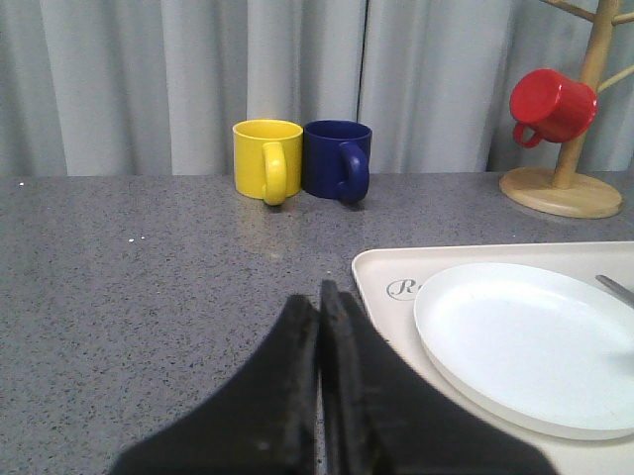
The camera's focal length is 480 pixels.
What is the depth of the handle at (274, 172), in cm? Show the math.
True size ~ 7.4 cm
Edges: (274, 142), (274, 205)
Size in pixels = 205 - 142 = 63 px
Depth = focal length * true size / size in pixels = 480 * 7.4 / 63 = 56.4 cm
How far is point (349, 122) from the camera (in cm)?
66.2
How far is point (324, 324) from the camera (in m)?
0.111
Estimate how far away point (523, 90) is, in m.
0.575
